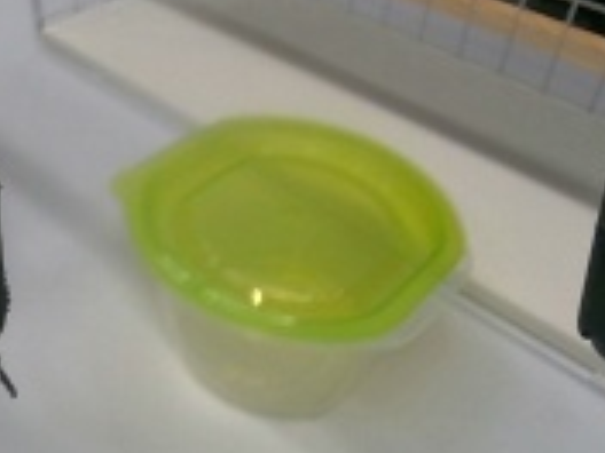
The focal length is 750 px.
**Question:** Checking: how far is the spot at pixel (458, 406) from my camera right now?
**Answer:** 27.0 cm

**Question:** Checking: how far is the spot at pixel (311, 211) from my camera right now?
**Answer:** 25.2 cm

**Question:** Checking: how far is the spot at pixel (524, 245) from my camera right now?
**Answer:** 31.6 cm

